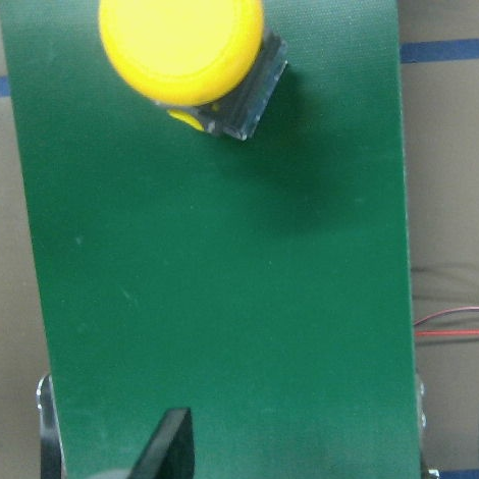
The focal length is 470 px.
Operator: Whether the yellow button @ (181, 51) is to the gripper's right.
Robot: nope
